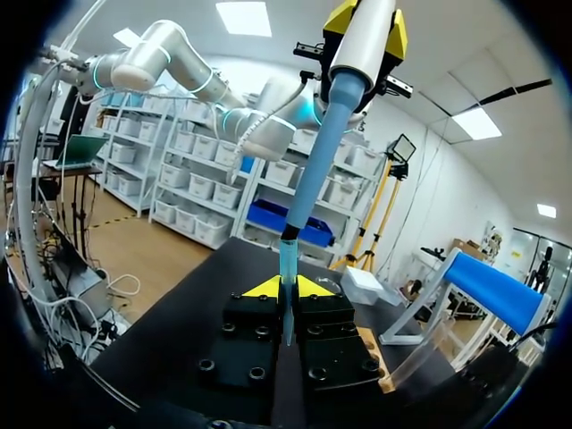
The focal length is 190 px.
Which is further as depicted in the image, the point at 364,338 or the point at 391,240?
the point at 391,240

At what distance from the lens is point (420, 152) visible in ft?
7.16

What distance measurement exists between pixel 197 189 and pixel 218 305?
182.6 centimetres

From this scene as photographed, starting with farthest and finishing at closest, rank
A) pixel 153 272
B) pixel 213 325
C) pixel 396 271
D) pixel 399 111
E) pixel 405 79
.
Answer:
pixel 396 271 > pixel 399 111 > pixel 405 79 > pixel 153 272 > pixel 213 325

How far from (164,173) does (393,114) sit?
307.4 centimetres

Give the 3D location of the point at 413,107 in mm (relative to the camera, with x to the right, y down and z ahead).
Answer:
(1698, -1400, 1902)

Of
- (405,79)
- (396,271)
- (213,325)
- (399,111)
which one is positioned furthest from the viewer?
(396,271)

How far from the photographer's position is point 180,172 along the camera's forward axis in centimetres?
185.9

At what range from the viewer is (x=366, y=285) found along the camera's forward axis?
1.619 feet

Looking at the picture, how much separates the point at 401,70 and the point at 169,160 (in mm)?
3191

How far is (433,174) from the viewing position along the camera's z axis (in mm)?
2223

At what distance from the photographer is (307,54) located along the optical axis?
154 millimetres

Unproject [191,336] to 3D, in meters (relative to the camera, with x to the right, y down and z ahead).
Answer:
(-0.155, 0.200, 0.217)

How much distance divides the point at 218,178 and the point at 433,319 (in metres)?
2.44

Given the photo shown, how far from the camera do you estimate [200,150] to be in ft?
5.94

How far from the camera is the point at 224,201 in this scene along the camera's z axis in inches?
75.43

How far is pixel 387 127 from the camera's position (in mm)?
2168

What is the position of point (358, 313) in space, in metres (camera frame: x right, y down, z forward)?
(0.191, 0.288, 0.442)

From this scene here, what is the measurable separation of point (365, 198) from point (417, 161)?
3.603ft

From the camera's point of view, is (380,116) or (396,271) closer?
(380,116)

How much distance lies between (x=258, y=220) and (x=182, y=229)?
3.024 feet

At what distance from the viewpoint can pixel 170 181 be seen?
182.2 cm

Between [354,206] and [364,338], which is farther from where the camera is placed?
[354,206]
